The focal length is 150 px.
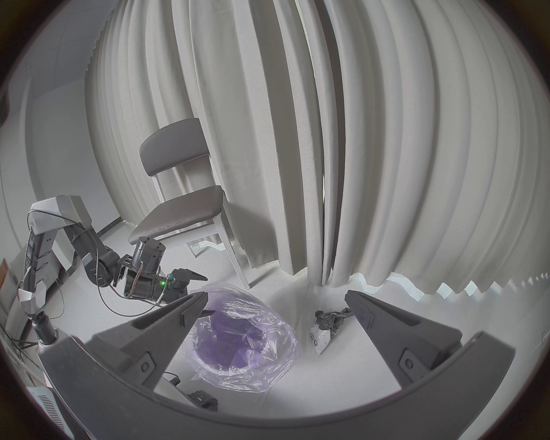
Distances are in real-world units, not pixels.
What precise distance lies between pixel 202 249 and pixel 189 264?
6.10 inches

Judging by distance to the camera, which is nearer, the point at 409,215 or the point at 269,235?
the point at 409,215

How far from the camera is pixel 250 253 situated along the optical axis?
0.72m

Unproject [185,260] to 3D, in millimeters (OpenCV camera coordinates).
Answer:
(-628, 277, 925)

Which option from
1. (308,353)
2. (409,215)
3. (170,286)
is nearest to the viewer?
(170,286)

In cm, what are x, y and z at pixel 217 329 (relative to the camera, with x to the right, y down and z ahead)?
(-15.6, 29.7, 33.3)

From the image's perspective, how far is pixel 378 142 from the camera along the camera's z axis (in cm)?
33.5

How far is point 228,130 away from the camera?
1.439ft

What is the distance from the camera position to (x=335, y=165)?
13.70 inches

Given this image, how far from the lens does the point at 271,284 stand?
0.69 metres

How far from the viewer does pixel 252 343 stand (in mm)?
371

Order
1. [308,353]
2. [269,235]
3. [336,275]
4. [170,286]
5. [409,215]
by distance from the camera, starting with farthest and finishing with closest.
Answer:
[269,235] → [336,275] → [308,353] → [409,215] → [170,286]

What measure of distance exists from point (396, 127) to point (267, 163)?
0.40m

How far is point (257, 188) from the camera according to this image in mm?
568

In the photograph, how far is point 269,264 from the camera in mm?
804

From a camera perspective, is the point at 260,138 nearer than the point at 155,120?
Yes

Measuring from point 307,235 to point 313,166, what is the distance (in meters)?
0.23

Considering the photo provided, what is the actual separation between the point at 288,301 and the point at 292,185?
48.4 centimetres

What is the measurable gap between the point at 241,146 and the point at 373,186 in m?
0.46

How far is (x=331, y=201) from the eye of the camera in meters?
0.40

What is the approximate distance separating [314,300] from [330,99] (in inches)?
27.22

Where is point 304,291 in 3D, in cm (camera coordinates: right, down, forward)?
(13.4, 32.0, 62.7)

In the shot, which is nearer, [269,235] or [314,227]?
[314,227]
